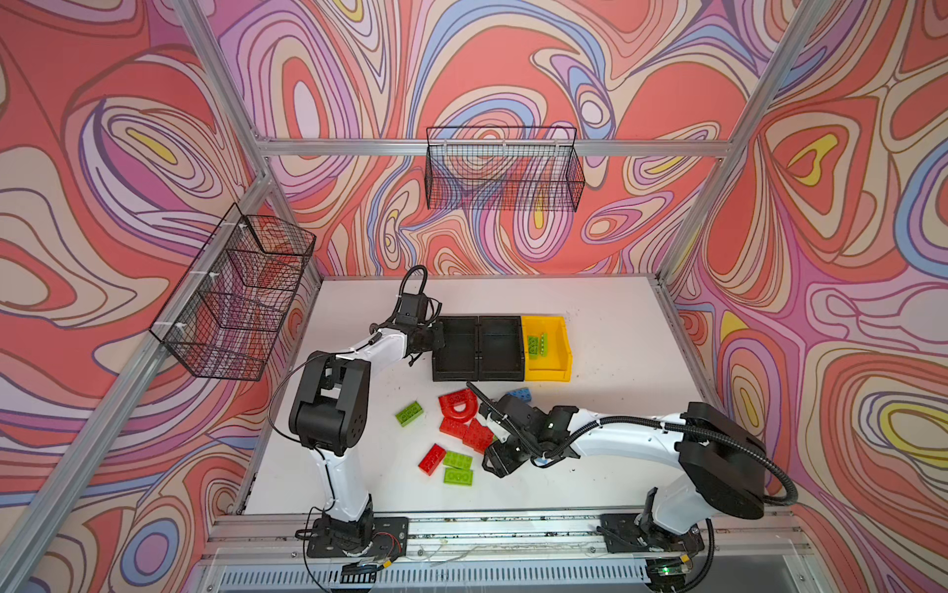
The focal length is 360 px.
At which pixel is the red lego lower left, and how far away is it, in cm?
(436, 453), 83.9 cm
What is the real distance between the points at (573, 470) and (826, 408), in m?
0.499
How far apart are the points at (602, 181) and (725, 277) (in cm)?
42.3
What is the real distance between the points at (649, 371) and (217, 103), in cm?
125.1
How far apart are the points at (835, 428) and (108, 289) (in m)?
1.261
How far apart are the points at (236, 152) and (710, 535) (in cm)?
134.2
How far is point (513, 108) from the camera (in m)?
0.892
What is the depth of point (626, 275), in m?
1.286
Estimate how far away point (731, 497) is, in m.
0.439
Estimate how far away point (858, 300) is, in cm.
63.9
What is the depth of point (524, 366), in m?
0.949
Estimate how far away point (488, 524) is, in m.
0.777
